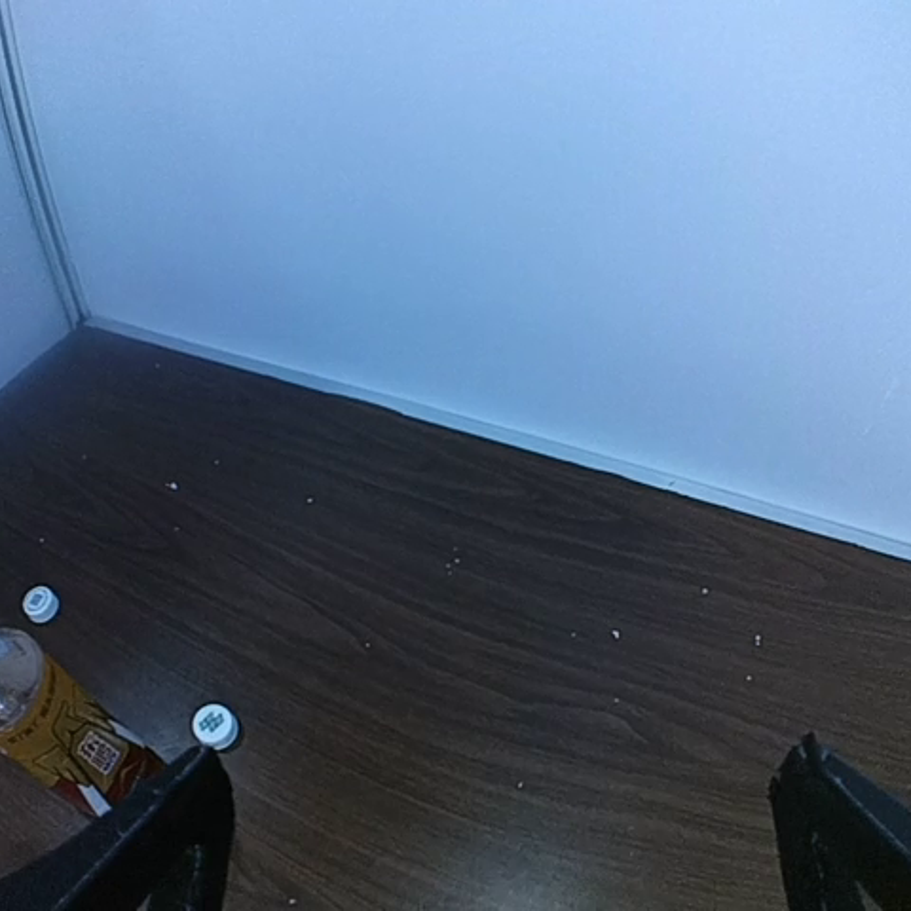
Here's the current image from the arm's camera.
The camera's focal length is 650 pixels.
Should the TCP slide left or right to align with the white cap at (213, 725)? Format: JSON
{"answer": "left"}

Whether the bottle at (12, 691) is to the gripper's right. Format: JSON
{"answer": false}

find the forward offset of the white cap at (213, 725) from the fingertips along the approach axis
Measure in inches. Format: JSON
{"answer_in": 8.2}

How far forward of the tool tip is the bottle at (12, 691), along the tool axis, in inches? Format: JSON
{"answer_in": 4.4}

